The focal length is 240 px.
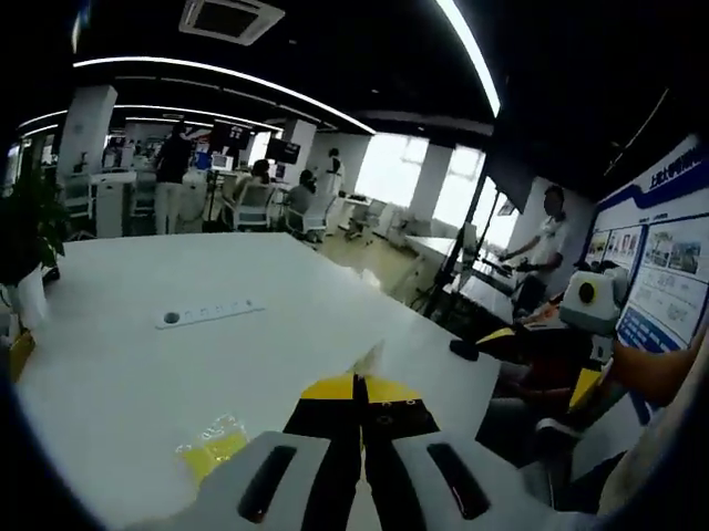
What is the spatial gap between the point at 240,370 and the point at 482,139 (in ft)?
16.35

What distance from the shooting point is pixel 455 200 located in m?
4.45

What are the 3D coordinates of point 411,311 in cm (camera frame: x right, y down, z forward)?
(18.3, 16.0, 79.7)

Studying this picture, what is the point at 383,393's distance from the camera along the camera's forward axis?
8.4cm

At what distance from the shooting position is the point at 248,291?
0.62m

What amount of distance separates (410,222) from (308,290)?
429.1 cm

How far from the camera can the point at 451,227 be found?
4370 mm

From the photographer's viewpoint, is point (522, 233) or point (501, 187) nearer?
point (501, 187)

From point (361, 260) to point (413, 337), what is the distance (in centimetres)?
314.1

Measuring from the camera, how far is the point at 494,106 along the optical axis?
188.1cm

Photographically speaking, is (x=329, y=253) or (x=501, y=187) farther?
(x=329, y=253)

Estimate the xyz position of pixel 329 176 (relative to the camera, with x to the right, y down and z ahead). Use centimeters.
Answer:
(-46.8, -140.5, 349.0)

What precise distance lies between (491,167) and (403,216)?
4366 millimetres

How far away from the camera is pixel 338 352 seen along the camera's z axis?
0.51m

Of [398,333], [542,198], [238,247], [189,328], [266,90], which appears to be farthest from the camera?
[266,90]

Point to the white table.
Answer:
[133, 365]

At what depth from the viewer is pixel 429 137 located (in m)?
4.60

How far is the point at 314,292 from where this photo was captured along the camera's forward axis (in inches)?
28.80
